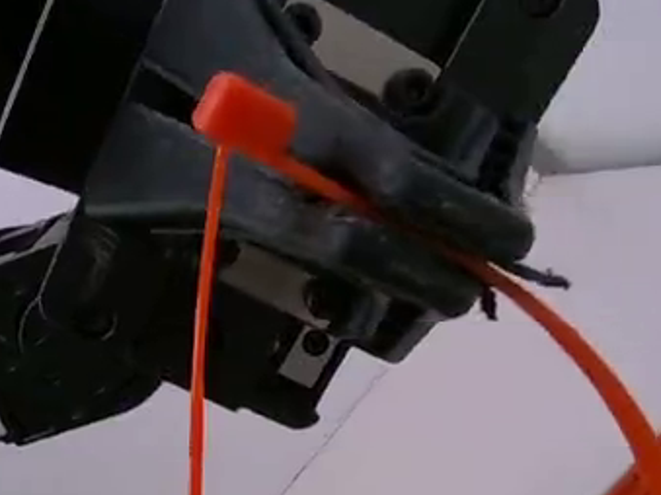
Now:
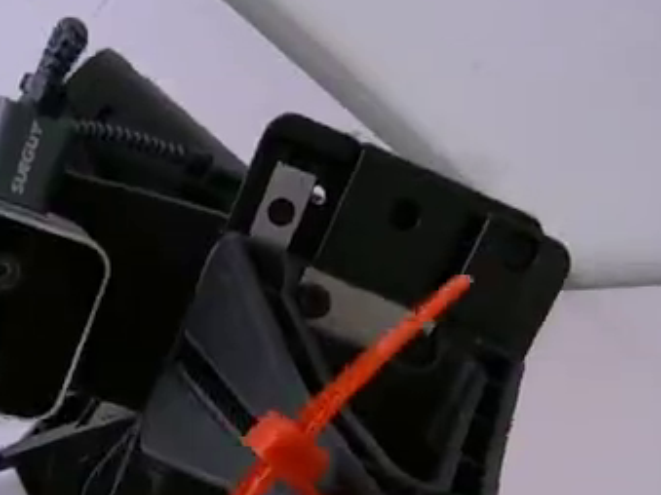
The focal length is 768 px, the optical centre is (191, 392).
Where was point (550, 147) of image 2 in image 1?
hidden
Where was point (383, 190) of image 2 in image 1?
moved
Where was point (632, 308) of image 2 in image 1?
[627, 191]
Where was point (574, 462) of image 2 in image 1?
[559, 352]
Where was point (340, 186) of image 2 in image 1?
moved
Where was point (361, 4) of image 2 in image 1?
out of view
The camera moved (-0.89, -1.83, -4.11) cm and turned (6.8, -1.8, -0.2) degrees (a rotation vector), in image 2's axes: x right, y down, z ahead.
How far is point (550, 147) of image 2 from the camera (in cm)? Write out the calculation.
In image 1: hidden, so can't triangulate
Estimated depth ≈ 70.7 cm
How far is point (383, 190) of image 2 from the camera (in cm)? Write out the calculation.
In image 1: it moved, so can't triangulate
Estimated depth ≈ 15.5 cm
